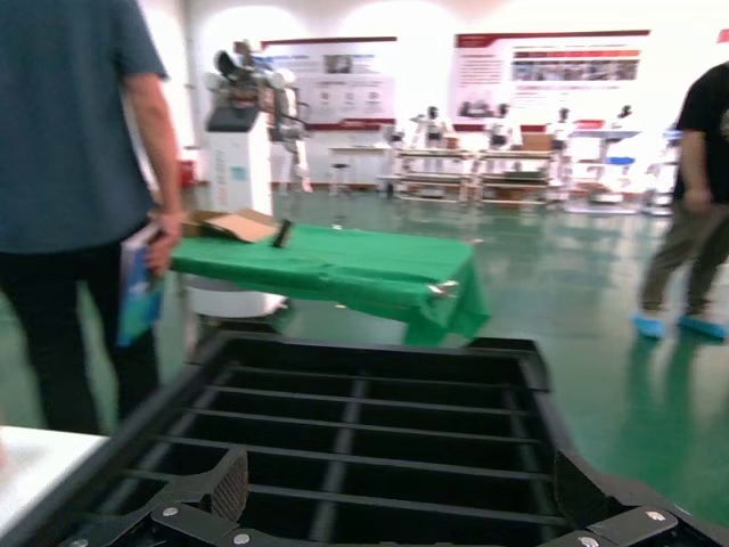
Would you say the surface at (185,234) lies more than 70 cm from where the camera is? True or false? true
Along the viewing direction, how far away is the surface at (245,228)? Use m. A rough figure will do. 1.58 m
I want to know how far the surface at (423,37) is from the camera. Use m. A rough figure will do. 5.78 m
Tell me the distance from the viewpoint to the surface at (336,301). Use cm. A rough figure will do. 114 cm
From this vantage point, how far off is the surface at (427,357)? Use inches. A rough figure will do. 18 in
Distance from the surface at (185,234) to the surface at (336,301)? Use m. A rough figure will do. 0.72 m
